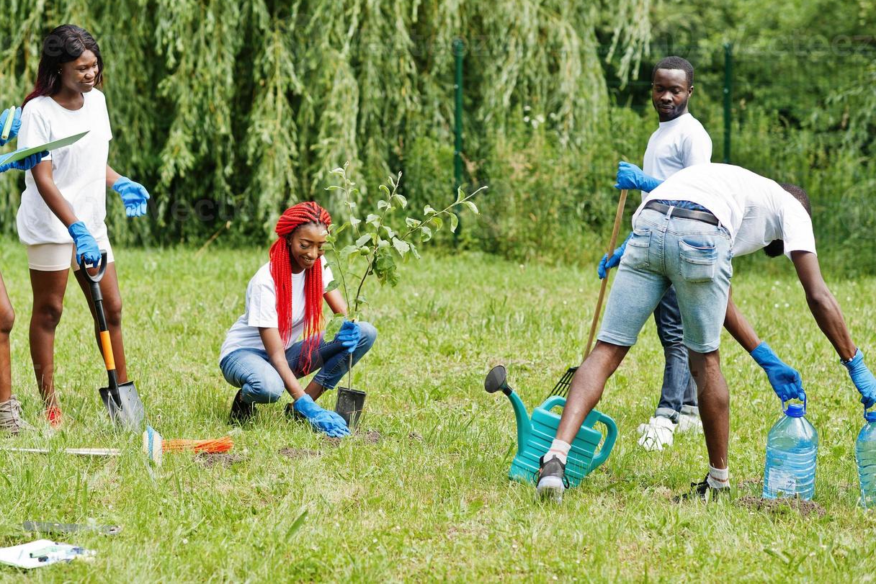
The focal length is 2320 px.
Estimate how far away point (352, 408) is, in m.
10.20
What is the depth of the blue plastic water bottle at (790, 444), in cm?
828.1
